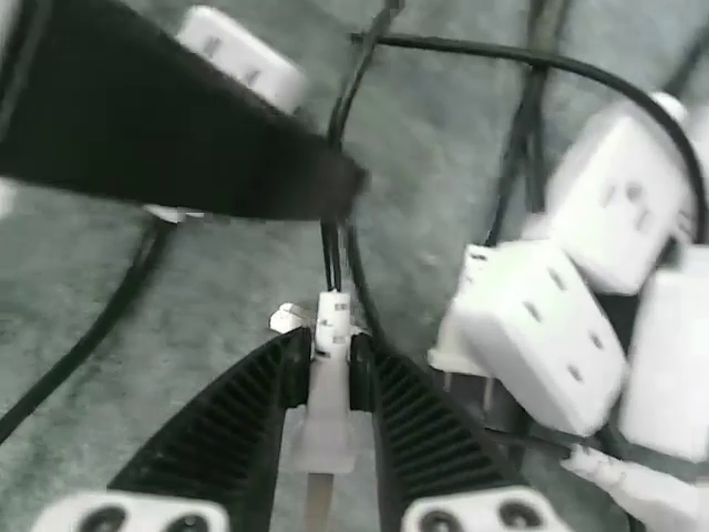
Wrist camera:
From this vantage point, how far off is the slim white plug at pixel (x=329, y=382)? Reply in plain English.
In this image, the depth of the slim white plug at pixel (x=329, y=382) is roughly 12.1 cm.

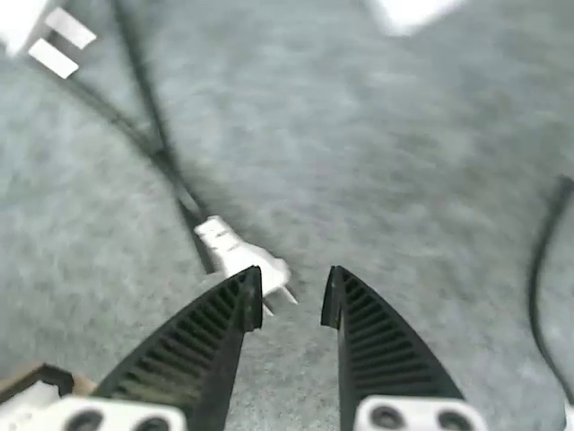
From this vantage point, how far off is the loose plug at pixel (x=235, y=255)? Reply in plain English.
In this image, the depth of the loose plug at pixel (x=235, y=255) is roughly 16.5 cm.

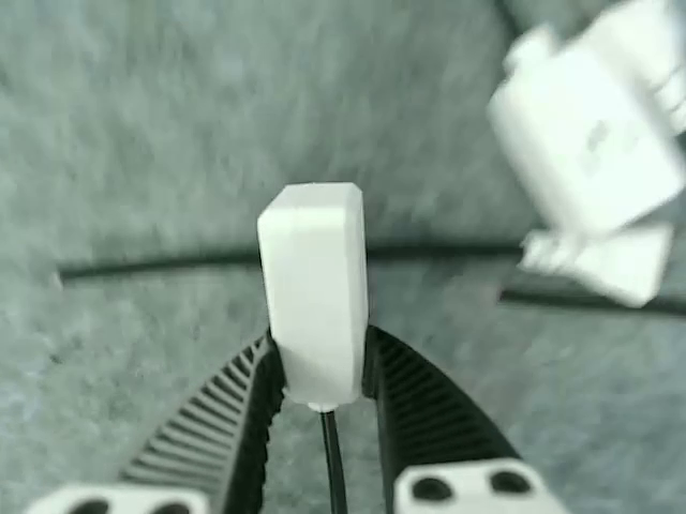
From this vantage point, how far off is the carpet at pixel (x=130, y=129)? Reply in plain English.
In this image, the depth of the carpet at pixel (x=130, y=129) is roughly 13.6 cm.

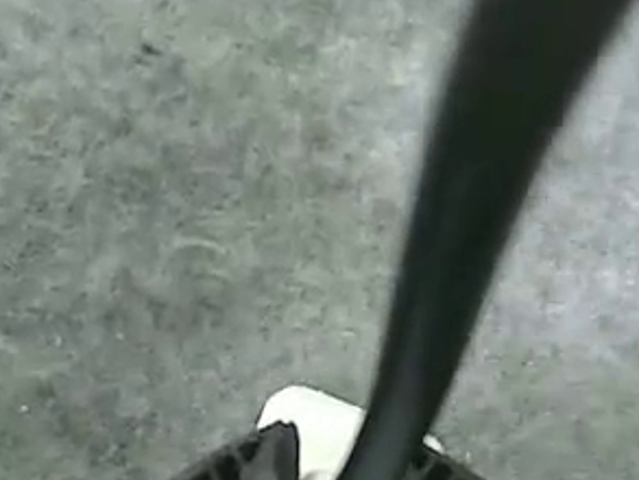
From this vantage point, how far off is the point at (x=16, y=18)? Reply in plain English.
In this image, the depth of the point at (x=16, y=18) is roughly 18.4 cm.

